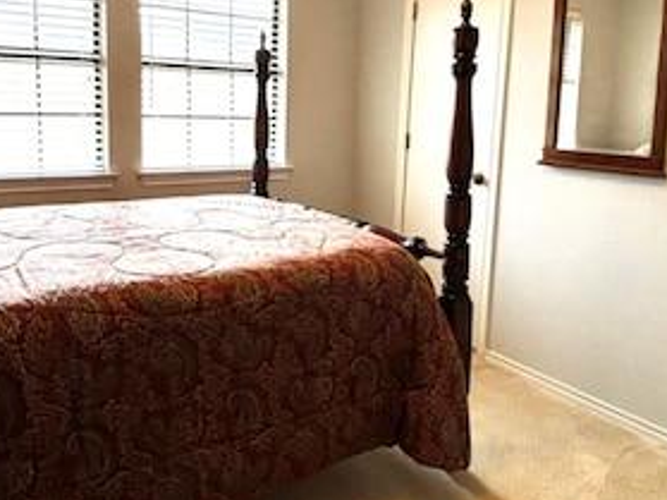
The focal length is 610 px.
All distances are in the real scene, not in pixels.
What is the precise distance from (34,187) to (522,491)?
2.65 metres

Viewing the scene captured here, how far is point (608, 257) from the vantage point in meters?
2.84

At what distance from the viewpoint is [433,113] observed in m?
3.59

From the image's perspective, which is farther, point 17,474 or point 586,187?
point 586,187

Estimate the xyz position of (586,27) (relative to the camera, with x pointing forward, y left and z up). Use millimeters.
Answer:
(2774, -1175, 1050)

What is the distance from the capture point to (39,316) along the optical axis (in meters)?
1.43

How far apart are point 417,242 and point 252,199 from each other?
0.97m

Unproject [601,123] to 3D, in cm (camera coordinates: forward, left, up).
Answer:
(278, -122, 60)

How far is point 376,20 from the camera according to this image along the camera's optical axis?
3862 millimetres

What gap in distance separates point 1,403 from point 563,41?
2.71 meters

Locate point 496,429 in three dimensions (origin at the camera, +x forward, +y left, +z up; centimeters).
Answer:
(274, -69, -75)

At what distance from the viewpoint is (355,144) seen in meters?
4.18

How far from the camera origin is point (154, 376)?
1583 mm

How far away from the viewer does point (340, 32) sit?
3.93m

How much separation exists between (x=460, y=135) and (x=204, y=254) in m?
1.00

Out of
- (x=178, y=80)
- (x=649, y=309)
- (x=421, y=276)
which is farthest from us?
(x=178, y=80)

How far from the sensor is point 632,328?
9.16 ft

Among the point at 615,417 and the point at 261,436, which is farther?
the point at 615,417

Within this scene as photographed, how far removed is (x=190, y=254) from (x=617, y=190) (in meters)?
1.94

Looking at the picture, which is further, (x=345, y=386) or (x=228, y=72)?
(x=228, y=72)

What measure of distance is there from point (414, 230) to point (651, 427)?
1.65 m

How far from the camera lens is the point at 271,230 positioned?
7.44 ft

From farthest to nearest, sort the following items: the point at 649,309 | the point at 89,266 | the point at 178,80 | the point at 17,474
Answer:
the point at 178,80, the point at 649,309, the point at 89,266, the point at 17,474
